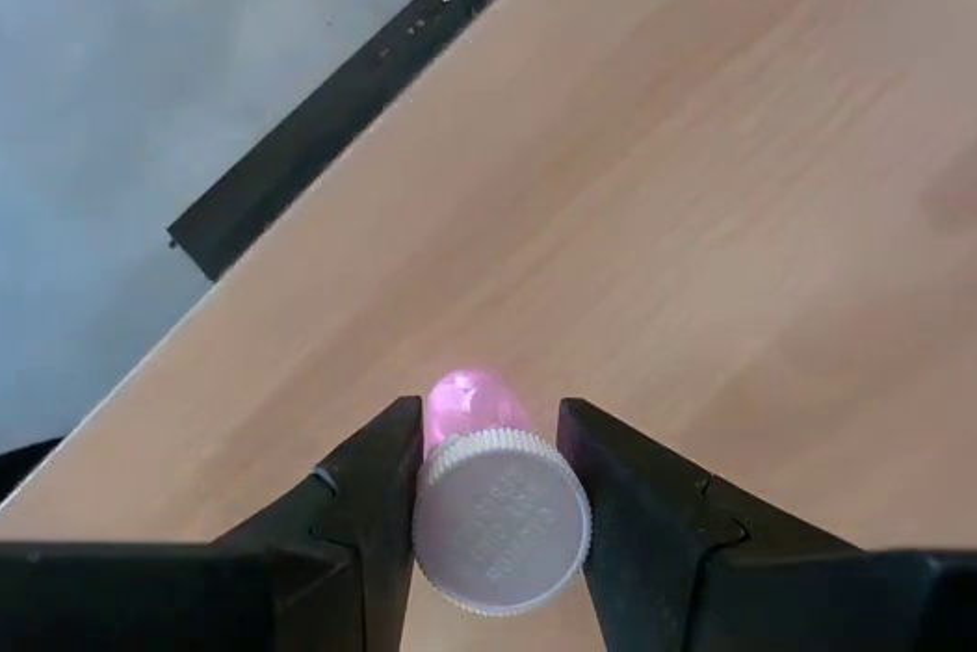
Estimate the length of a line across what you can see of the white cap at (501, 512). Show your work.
Real size ≈ 2.6 cm
Edge pixels: (501, 428), (501, 613)
Size in pixels = 613 − 428 = 185 px
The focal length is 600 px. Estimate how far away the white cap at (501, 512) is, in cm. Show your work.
Distance = focal length × real size / size in pixels = 600 × 2.6 / 185 = 8.4 cm
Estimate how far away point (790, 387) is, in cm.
15.5
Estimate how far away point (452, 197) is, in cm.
15.9
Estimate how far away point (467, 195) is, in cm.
15.9
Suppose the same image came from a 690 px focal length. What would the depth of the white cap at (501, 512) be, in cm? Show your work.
Distance = focal length × real size / size in pixels = 690 × 2.6 / 185 = 9.7 cm
